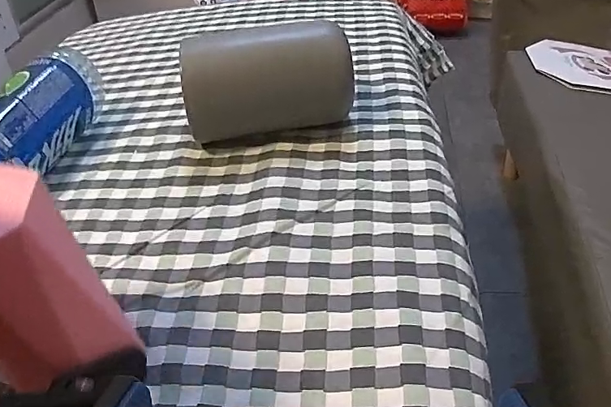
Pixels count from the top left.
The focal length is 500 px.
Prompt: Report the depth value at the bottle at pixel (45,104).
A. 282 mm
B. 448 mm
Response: A

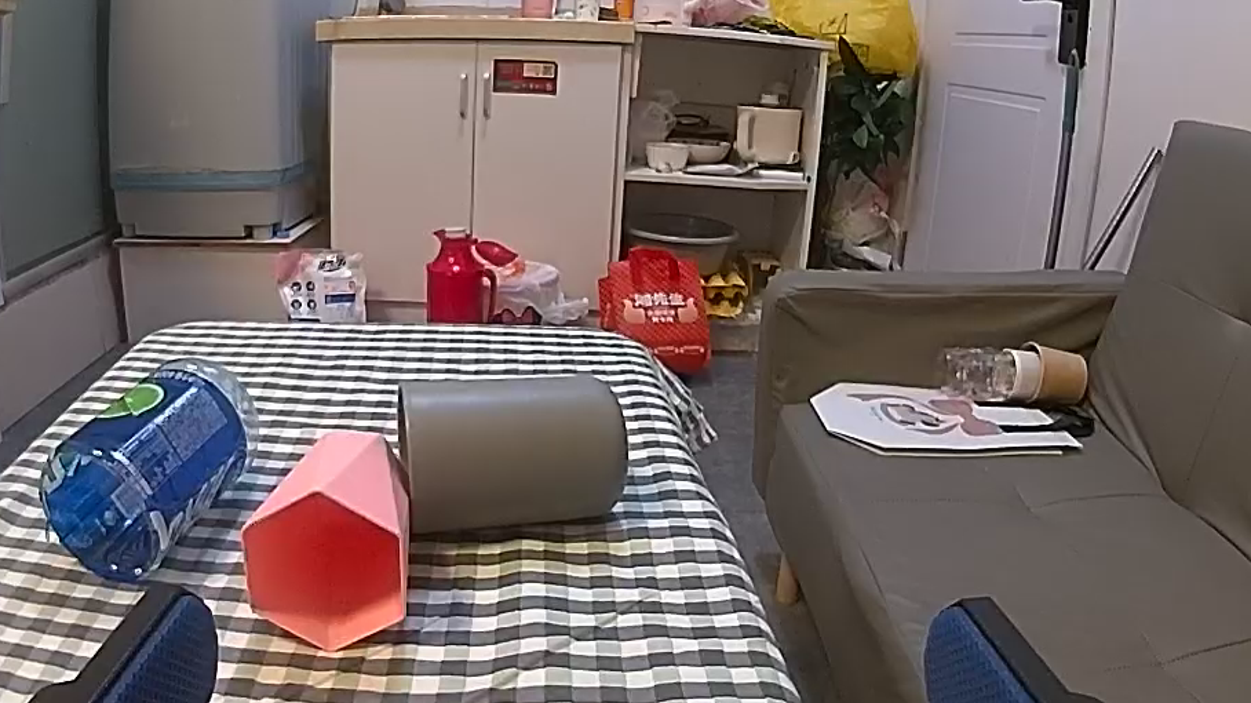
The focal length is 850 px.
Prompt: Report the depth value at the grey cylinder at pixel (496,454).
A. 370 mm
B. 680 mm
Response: A

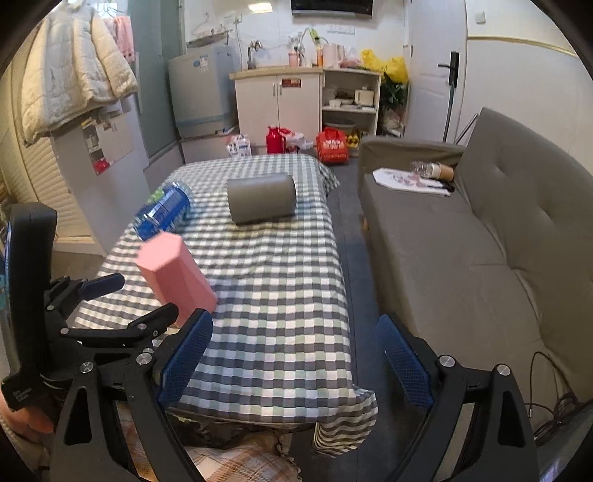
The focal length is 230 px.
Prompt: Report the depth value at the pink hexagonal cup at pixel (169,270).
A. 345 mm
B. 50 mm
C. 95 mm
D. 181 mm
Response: D

